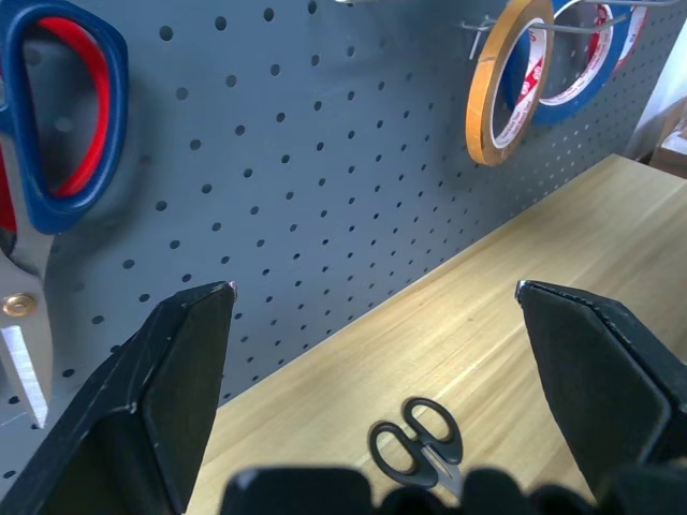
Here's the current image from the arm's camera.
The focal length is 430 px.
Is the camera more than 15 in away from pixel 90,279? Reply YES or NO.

NO

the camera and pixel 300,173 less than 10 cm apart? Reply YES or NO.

NO

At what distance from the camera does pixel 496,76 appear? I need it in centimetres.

23.8 cm

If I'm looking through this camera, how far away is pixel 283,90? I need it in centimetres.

20.7 cm

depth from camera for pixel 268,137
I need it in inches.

8.5 in

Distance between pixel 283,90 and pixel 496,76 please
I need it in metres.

0.122 m

